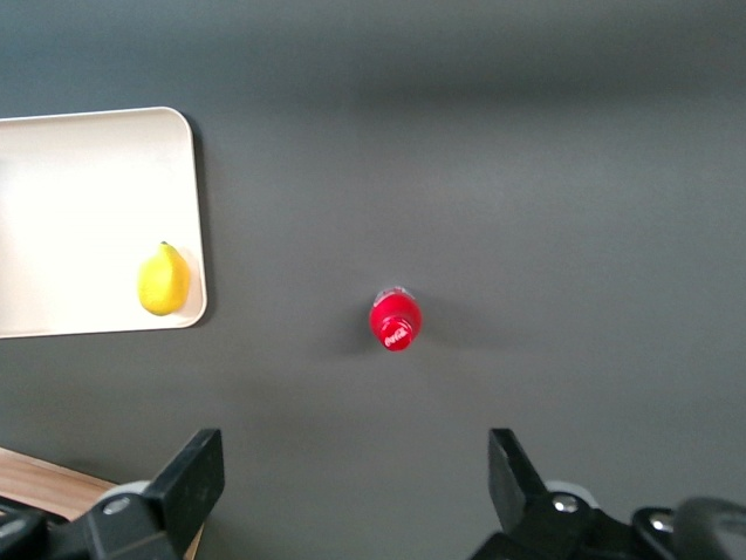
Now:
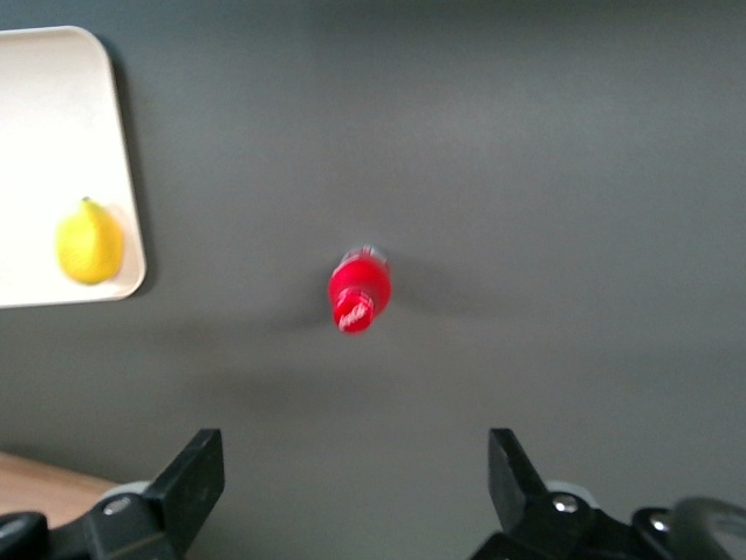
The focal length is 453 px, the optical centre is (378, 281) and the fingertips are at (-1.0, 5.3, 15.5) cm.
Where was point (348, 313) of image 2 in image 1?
[391, 335]
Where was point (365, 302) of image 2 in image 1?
[405, 327]
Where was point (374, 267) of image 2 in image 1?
[407, 301]
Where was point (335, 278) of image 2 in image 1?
[376, 308]
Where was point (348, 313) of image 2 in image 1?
[391, 335]
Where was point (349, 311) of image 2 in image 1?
[392, 333]
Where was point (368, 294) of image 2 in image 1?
[407, 321]
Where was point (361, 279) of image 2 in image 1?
[399, 309]
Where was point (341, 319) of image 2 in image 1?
[386, 340]
